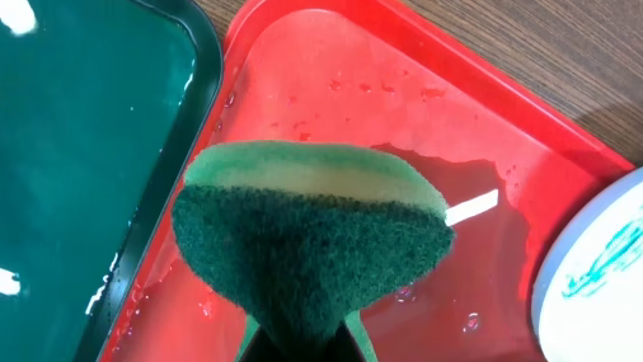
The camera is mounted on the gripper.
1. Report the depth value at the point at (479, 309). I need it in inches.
Approximately 11.1 inches
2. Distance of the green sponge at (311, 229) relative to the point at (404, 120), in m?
Approximately 0.164 meters
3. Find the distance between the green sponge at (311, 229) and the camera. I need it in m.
Approximately 0.069 meters
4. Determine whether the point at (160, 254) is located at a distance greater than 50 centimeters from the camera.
No
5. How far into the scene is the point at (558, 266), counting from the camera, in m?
Approximately 0.261 meters
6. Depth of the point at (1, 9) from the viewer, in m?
Approximately 0.154 meters
